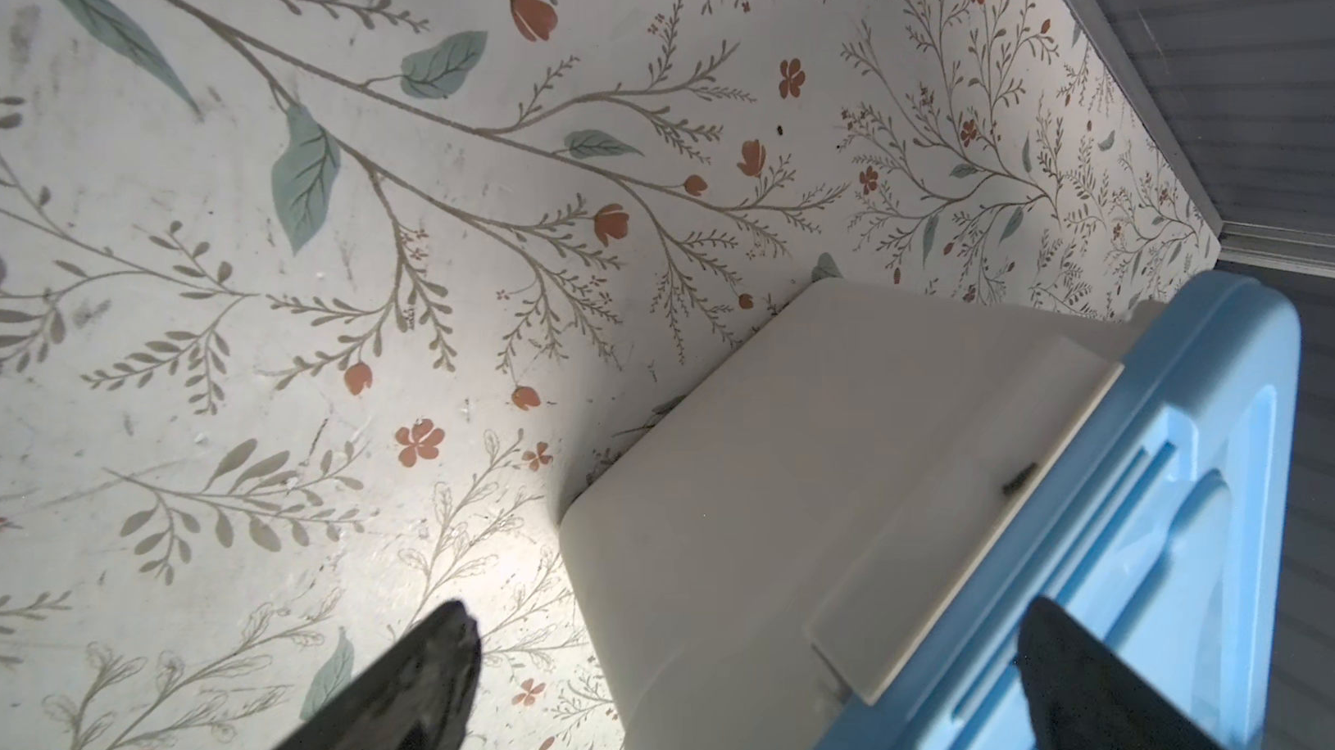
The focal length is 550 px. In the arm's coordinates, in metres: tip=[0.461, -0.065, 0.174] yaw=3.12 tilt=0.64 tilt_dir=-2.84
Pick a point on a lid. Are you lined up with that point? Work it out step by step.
Lid: at (1145, 533)
Going straight down, the gripper lands at: (507, 363)
Error right in the image ≈ 0.106 m
Error up in the image ≈ -0.012 m
Image right, in the arm's axes = (cos(yaw), sin(yaw)) = (cos(3.12), sin(3.12)) = (-1.000, 0.022)
Image up, in the arm's axes = (-sin(yaw), cos(yaw)) = (-0.022, -1.000)
Move = error right × image right + error up × image up = 0.106 × (-1.000, 0.022) + (-0.012) × (-0.022, -1.000) = (-0.106, 0.014) m
New position = tip + move = (0.461, -0.065) + (-0.106, 0.014) = (0.355, -0.051) m
Distance to move = √((-0.106)² + 0.014²) = 0.107 m
Lined up (within 0.02 m)? 0.107 ≥ 0.02, so no
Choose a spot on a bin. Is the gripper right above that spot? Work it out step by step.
Bin: at (801, 639)
Going straight down, the gripper lands at: (507, 363)
Error right in the image ≈ 0.033 m
Error up in the image ≈ -0.035 m
Image right, in the arm's axes = (cos(yaw), sin(yaw)) = (cos(3.12), sin(3.12)) = (-1.000, 0.022)
Image up, in the arm's axes = (-sin(yaw), cos(yaw)) = (-0.022, -1.000)
Move = error right × image right + error up × image up = 0.033 × (-1.000, 0.022) + (-0.035) × (-0.022, -1.000) = (-0.032, 0.036) m
New position = tip + move = (0.461, -0.065) + (-0.032, 0.036) = (0.429, -0.029) m
Distance to move = √((-0.032)² + 0.036²) = 0.048 m
Lined up (within 0.02 m)? 0.048 ≥ 0.02, so no
